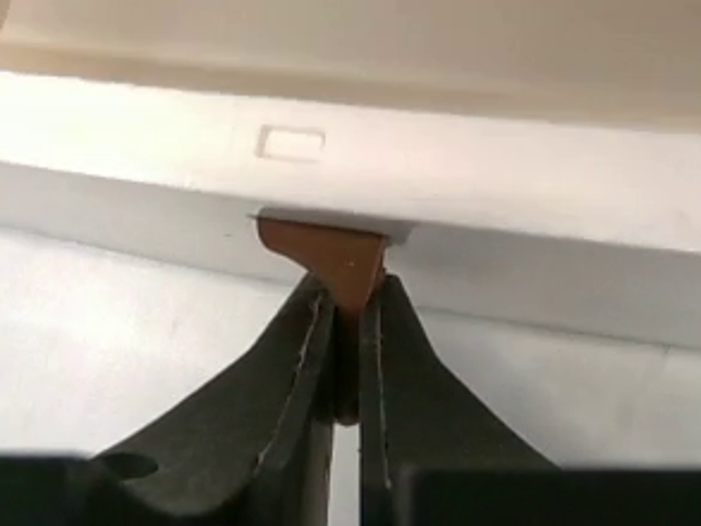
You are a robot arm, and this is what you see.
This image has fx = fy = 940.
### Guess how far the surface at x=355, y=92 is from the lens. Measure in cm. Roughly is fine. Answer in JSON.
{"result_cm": 19}

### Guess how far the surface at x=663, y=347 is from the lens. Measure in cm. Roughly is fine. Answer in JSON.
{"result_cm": 17}

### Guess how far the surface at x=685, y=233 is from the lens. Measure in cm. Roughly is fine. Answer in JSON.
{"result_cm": 10}

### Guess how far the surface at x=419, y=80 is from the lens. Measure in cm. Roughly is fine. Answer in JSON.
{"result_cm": 19}

